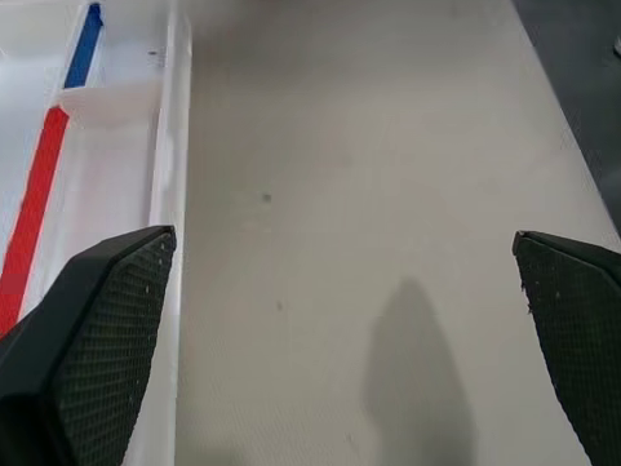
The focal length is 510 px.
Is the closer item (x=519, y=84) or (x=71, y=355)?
(x=71, y=355)

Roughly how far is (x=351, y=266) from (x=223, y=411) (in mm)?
51

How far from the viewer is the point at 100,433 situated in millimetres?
67

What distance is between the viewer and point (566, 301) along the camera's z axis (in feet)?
0.274

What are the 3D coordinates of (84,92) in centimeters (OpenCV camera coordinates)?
(-7.6, -4.7, 16.7)

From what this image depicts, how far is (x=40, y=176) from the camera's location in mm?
155

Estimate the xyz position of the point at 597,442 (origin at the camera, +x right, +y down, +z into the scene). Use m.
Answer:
(0.043, 0.031, 0.075)

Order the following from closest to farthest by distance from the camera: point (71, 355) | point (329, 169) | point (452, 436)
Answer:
1. point (71, 355)
2. point (452, 436)
3. point (329, 169)

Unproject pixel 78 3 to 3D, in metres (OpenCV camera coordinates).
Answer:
(-0.094, -0.093, 0.199)

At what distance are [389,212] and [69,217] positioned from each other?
0.320ft

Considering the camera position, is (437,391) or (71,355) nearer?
(71,355)

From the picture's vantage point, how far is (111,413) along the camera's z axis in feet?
0.232

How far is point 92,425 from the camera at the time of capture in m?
0.065

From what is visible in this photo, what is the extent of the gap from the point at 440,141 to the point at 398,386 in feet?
0.285

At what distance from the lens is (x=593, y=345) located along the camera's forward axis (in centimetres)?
7.6

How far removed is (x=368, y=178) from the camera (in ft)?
0.536

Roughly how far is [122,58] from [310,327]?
133mm

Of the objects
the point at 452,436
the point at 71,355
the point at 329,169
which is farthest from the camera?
the point at 329,169

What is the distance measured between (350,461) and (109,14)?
186 millimetres

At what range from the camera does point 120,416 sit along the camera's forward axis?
0.074m

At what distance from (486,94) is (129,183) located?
0.131 meters

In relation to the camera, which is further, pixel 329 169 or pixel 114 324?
pixel 329 169

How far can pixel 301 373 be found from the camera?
12.9 centimetres
